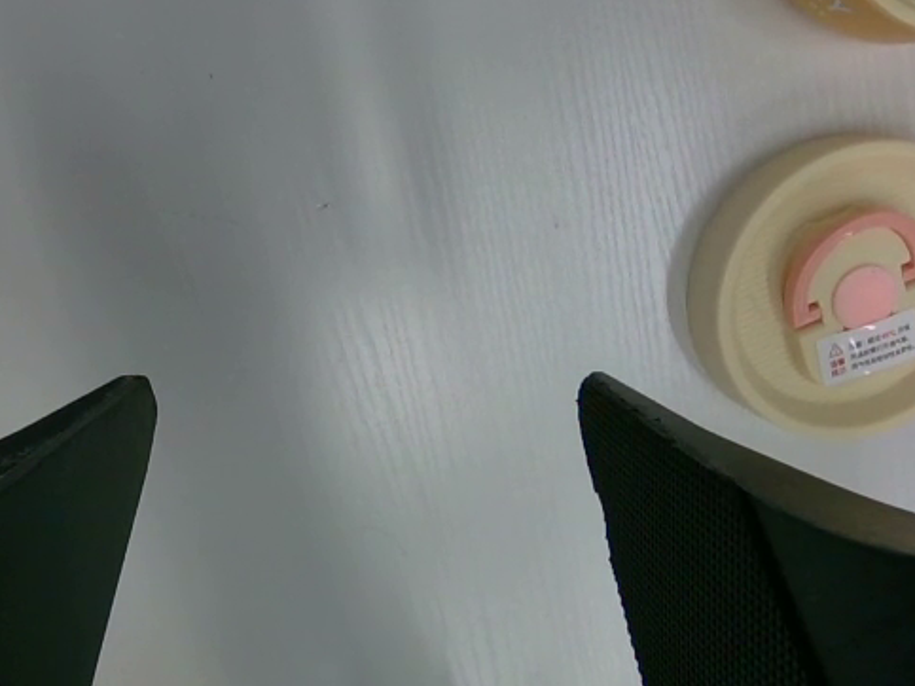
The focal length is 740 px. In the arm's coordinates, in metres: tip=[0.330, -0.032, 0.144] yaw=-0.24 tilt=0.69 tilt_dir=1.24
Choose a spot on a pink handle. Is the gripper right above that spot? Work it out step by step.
Pink handle: pixel (796, 294)
Going straight down, the gripper lands at: (337, 286)
Offset right in the image ~ 0.167 m
Offset up in the image ~ -0.003 m
Image right, in the arm's axes = (cos(yaw), sin(yaw)) = (cos(-0.24), sin(-0.24)) = (0.971, -0.238)
Image up, in the arm's axes = (-sin(yaw), cos(yaw)) = (0.238, 0.971)
Move = offset right * image right + offset up * image up = 0.167 * (0.971, -0.238) + (-0.003) * (0.238, 0.971) = (0.161, -0.043) m
Target = tip + move = (0.330, -0.032) + (0.161, -0.043) = (0.491, -0.075) m
Distance to move = sqrt(0.161**2 + (-0.043)**2) = 0.167 m
Lined up (within 0.02 m)? 0.167 >= 0.02, so no
